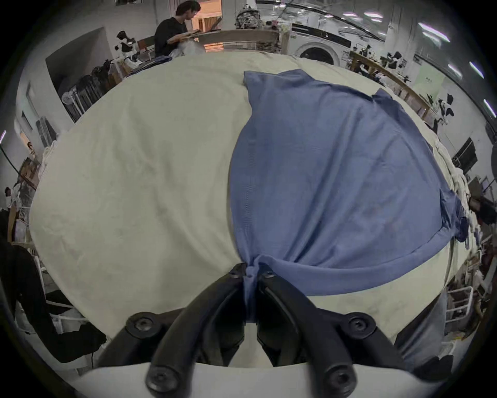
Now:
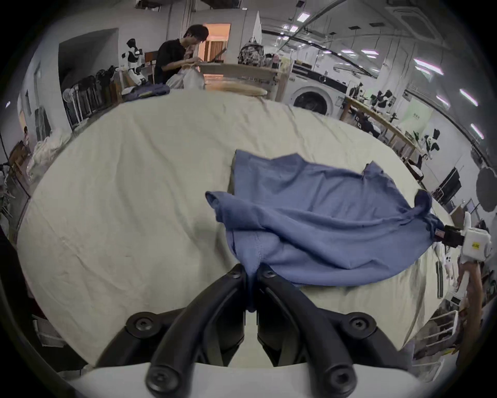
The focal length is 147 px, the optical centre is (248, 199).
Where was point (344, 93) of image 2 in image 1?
[349, 48]
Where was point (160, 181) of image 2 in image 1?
[172, 99]
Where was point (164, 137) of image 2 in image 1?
[173, 79]
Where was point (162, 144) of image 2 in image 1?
[172, 82]
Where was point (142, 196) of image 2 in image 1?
[154, 111]
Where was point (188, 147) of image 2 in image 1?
[197, 78]
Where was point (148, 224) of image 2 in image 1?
[159, 124]
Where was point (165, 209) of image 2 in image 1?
[177, 111]
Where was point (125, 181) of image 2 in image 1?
[138, 108]
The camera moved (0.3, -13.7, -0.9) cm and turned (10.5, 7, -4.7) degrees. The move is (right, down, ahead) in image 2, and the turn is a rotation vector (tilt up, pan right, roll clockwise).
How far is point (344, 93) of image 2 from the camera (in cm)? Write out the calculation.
In image 1: (349, 48)
Lens distortion: too large to triangulate
Depth ≈ 97.9 cm
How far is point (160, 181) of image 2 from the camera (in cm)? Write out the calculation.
In image 1: (172, 99)
Lens distortion: too large to triangulate
Depth ≈ 24.9 cm
